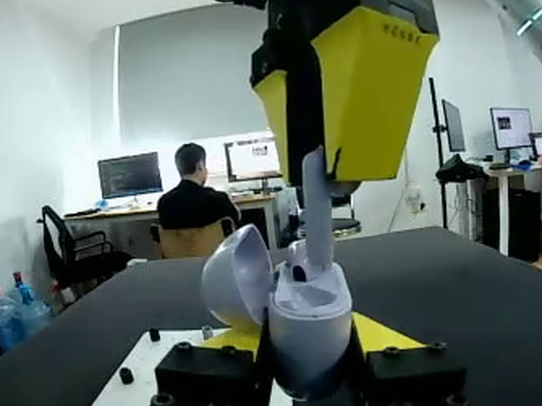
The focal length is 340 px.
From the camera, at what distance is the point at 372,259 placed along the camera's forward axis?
531 mm

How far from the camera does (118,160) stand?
2763 mm

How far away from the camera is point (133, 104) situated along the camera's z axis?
9.527 ft

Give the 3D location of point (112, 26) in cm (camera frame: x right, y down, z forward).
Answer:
(-161.5, -169.4, 278.0)

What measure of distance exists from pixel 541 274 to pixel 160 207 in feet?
5.225

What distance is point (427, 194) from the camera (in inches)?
111.92

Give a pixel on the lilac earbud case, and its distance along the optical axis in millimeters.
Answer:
[306, 308], 86 millimeters

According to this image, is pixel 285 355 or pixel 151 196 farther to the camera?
pixel 151 196

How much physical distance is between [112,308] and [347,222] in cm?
158.5

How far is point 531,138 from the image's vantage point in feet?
7.321

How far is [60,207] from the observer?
2.382 m

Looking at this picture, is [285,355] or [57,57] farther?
[57,57]

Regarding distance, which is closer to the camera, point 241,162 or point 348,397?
point 348,397

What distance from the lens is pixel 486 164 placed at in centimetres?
216.1

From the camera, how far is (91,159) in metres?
2.901

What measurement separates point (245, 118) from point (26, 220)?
6.441 feet

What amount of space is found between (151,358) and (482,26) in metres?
3.590

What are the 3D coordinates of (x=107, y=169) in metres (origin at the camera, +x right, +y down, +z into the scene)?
(-1.450, -0.282, 2.760)
